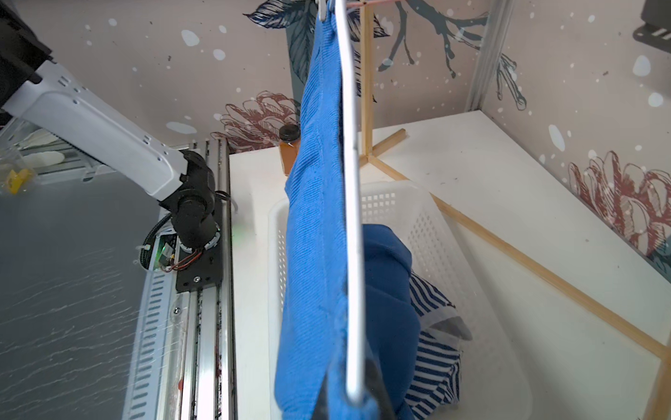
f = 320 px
Is the surface at (91, 61) more distant from the camera than 100 centimeters? Return a boolean.
Answer:
false
Depth check: is the surface at (614, 222) in front of the surface at (219, 340) from the camera's point of view? Return a boolean.
Answer:
false
For the log: distance between the surface at (563, 26) and the surface at (77, 202)?
Answer:
108.7 centimeters
Depth ordering question: the surface at (563, 26) in front of the surface at (90, 400) relative to the camera? Return a boolean.
Answer:
false
Is the surface at (632, 182) nearer to the camera than the surface at (77, 202), or the other way round?
Answer:
the surface at (632, 182)
Calculate the distance from the surface at (614, 222) to the surface at (219, 340).
Answer:
77.3 centimeters
